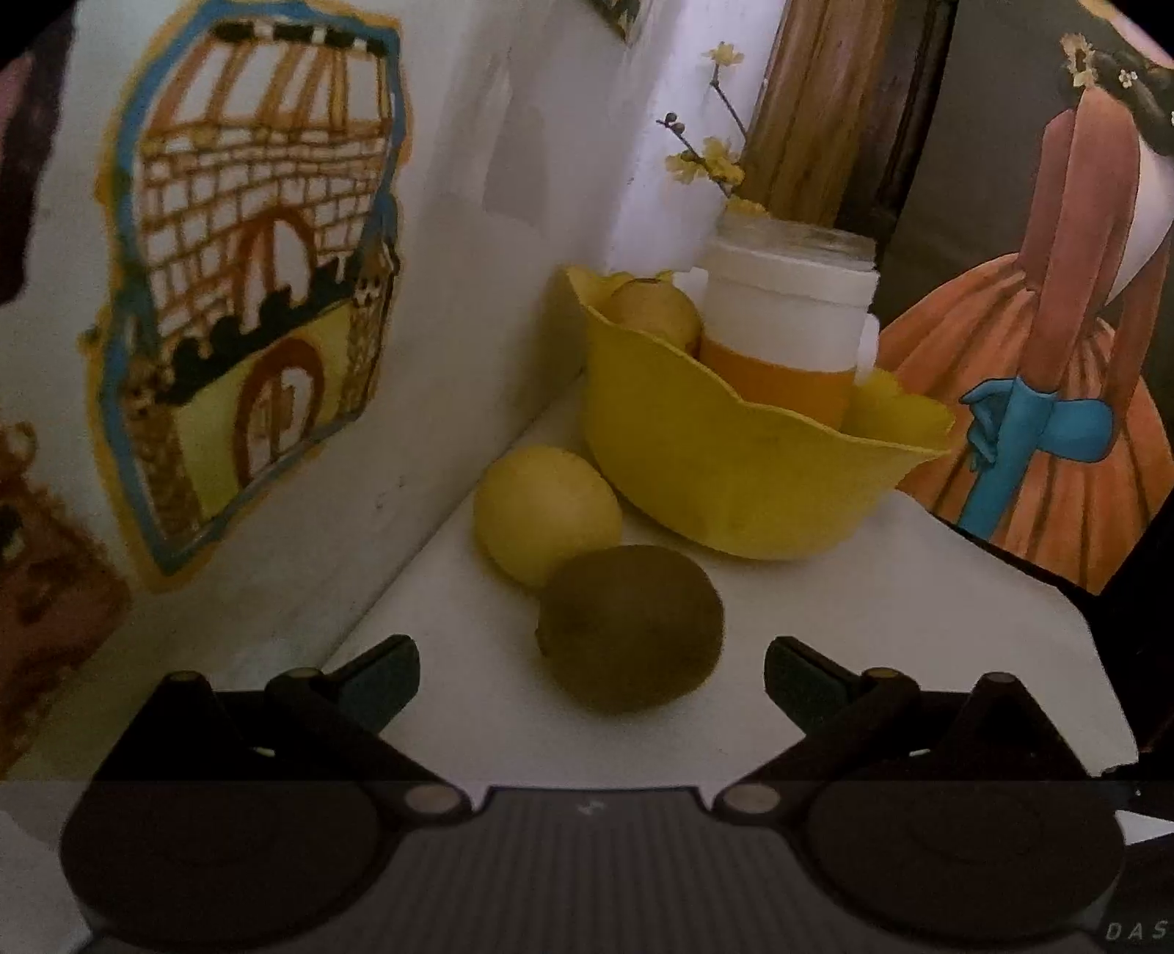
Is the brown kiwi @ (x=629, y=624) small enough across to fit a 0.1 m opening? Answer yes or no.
yes

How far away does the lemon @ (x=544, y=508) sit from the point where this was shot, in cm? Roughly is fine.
19 cm

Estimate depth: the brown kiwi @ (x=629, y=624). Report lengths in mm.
158 mm

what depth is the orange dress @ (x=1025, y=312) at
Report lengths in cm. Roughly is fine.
44 cm

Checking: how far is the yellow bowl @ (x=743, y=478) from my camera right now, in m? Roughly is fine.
0.21 m

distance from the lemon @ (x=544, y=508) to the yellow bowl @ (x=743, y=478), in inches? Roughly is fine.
3 in

